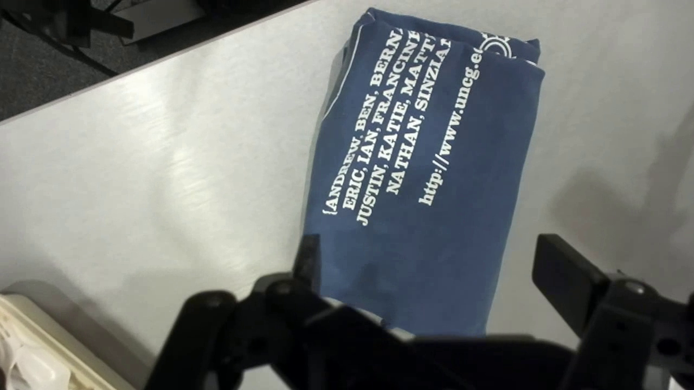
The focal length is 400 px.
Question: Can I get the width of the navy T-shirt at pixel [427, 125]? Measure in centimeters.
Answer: 17.0 cm.

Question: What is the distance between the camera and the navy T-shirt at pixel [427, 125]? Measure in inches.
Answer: 12.3 in.

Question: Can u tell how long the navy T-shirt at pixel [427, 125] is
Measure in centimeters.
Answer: 24.8 cm.

